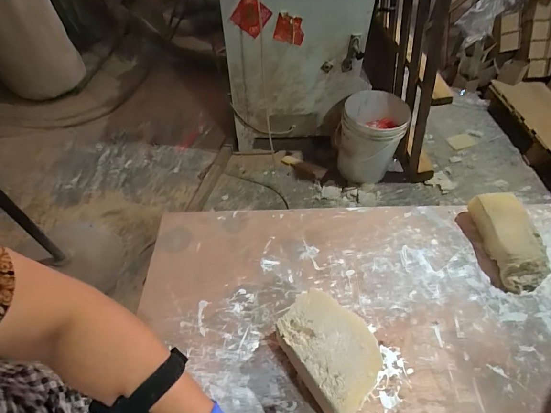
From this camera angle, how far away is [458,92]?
212.9cm

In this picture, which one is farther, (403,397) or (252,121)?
(252,121)

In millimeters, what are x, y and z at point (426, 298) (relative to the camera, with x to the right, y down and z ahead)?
(253, 154, 522)

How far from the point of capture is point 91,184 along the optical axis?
5.567 ft

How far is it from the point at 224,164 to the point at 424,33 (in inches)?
43.27

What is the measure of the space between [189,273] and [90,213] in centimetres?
121.2

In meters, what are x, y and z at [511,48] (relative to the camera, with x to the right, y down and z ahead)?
(1.505, -1.005, 2.036)

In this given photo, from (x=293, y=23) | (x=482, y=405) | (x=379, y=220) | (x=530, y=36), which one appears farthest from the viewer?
(x=530, y=36)

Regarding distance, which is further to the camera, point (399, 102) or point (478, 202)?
point (399, 102)

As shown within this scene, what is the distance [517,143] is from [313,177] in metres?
1.20

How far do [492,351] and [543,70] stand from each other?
6.997ft

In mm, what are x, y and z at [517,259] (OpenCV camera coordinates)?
(404, 89, 520)

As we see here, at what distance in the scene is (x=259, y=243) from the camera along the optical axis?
0.59 m

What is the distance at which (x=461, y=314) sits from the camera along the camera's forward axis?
1.649 feet

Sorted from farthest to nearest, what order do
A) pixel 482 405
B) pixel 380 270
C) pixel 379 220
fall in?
pixel 379 220 → pixel 380 270 → pixel 482 405

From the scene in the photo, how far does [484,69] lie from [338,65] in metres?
1.34

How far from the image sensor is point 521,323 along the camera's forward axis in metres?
0.50

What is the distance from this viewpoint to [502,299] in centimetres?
52.2

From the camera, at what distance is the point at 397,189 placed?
5.325ft

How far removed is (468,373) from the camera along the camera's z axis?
451 mm

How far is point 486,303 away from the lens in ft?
1.69

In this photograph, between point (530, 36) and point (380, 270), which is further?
point (530, 36)

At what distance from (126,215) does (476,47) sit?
220.7 cm
